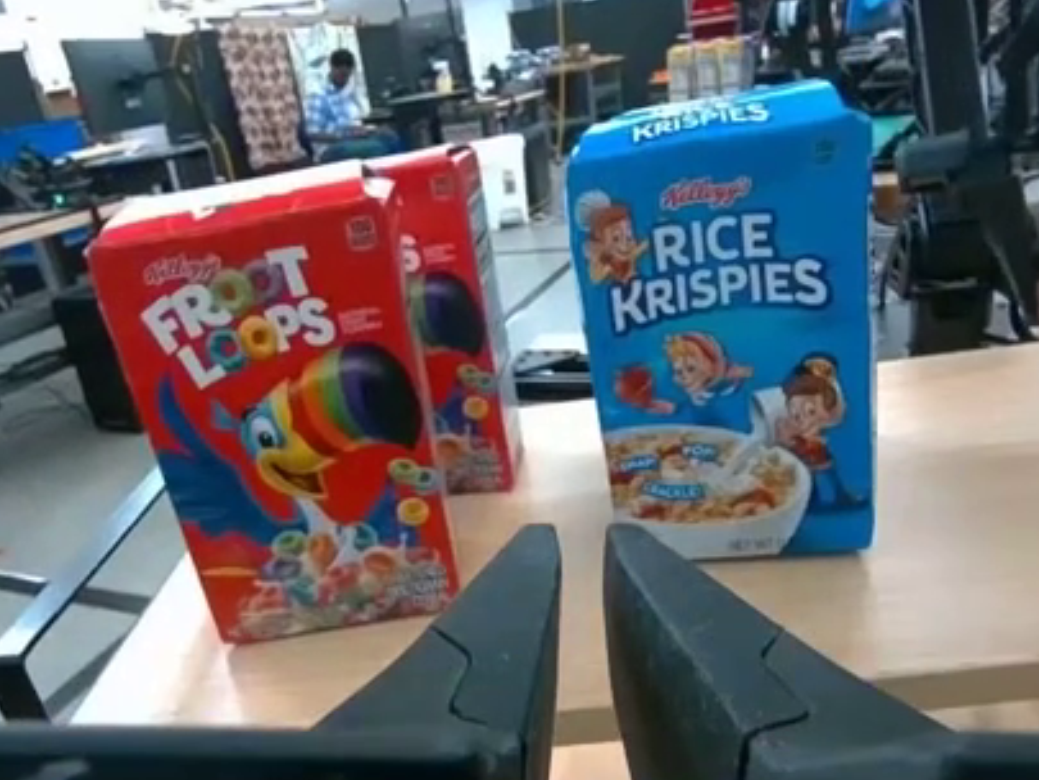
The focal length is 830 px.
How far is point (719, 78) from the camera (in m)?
1.81
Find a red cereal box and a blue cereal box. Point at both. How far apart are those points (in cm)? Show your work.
Red cereal box: pixel (247, 280), depth ≈ 20.1 cm
Blue cereal box: pixel (722, 183), depth ≈ 20.4 cm
Gap across the image ≈ 11.8 cm
Depth gap = 20.4 - 20.1 = 0.3 cm
Total distance = sqrt(gap across the image^2 + depth gap^2) = sqrt(11.8^2 + 0.3^2) = 11.8 cm
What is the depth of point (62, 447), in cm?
310.2
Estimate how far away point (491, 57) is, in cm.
462.6
